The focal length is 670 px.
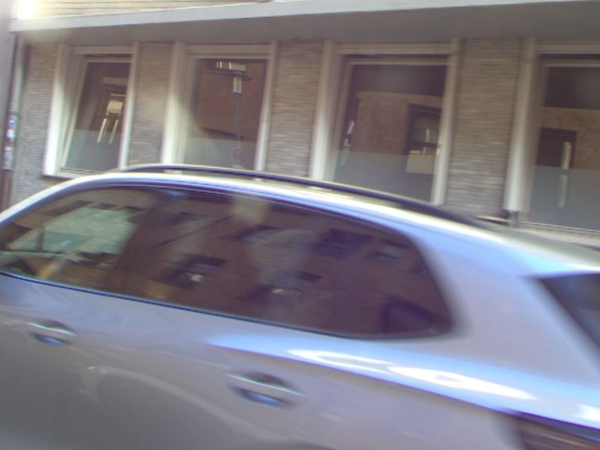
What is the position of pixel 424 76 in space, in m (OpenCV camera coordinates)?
(1.51, -1.73, 7.99)

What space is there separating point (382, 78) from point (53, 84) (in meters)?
4.03

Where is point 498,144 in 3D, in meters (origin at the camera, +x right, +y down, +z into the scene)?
(1.58, -0.61, 5.23)

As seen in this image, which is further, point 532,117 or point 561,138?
point 561,138

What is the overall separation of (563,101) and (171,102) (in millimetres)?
4754

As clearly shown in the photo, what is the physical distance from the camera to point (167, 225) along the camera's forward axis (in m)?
2.46

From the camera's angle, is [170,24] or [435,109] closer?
[170,24]

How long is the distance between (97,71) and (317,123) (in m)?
3.53

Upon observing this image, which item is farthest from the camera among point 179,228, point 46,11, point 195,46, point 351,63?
point 46,11

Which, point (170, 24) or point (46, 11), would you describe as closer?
point (170, 24)

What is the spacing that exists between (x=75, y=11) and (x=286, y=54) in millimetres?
2732

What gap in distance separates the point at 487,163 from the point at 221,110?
21.1 ft

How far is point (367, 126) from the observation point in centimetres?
631

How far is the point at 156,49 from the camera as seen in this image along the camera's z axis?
7.11 m

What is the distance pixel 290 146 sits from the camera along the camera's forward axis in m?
6.20

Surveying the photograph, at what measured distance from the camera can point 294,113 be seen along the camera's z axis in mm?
6189

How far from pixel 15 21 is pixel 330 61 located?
392 cm

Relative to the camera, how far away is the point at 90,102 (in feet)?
27.1

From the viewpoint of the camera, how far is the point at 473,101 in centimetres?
534

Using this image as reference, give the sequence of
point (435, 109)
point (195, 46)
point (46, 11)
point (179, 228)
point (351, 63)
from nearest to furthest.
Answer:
point (179, 228), point (351, 63), point (195, 46), point (46, 11), point (435, 109)

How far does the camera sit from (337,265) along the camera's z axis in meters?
2.13

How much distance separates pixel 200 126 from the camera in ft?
24.0

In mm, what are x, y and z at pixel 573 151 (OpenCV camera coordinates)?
(4159, -1074, 9956)
